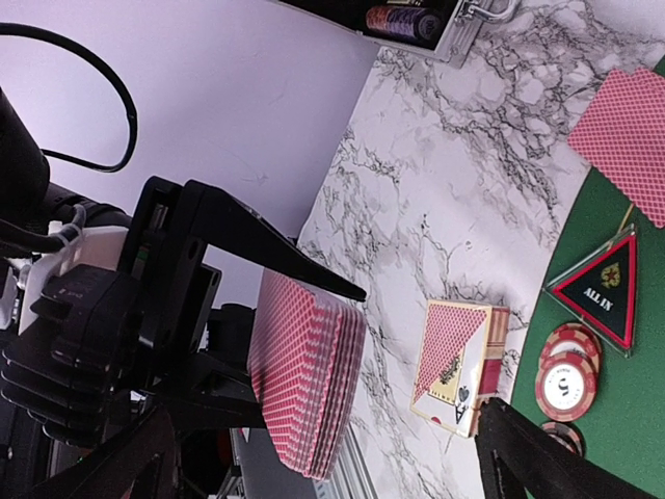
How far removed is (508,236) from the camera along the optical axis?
0.751 ft

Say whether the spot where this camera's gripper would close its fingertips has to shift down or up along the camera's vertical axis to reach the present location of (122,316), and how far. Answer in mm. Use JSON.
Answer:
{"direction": "up", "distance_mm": 36}

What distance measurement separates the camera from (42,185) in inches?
5.03

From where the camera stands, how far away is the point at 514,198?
0.749 ft

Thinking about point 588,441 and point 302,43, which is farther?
point 302,43

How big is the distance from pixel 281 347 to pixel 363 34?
446mm

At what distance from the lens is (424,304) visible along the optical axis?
0.299 meters

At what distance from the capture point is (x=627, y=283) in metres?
0.140

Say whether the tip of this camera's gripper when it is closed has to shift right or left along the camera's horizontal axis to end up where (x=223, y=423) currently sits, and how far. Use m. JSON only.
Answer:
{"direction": "left", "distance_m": 0.044}

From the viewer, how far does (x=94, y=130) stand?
444mm

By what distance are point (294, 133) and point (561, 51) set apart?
16.51 inches

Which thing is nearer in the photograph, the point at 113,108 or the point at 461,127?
the point at 461,127

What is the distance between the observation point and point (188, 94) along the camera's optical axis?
463 mm

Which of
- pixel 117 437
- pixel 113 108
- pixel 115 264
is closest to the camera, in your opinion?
pixel 117 437

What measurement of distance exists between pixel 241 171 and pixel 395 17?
33.6 cm

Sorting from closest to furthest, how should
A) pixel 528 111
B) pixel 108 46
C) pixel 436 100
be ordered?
pixel 528 111 → pixel 436 100 → pixel 108 46

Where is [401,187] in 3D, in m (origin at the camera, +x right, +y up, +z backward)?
(0.080, 0.061, -0.360)

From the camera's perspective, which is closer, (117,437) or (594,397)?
(117,437)

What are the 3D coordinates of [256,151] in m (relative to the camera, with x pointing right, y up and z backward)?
(-0.107, 0.152, -0.548)

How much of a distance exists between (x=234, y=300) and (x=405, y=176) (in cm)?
48.5

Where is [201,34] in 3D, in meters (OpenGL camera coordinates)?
(-0.171, 0.294, -0.418)

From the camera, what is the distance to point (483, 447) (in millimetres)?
88

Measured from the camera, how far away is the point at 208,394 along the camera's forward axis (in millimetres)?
145

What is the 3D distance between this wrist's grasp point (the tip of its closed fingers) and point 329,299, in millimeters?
39

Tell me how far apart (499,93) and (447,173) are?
0.279 feet

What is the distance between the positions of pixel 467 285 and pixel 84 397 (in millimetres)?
257

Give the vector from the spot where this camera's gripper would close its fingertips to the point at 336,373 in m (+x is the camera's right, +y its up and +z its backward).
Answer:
(0.003, 0.014, -0.009)
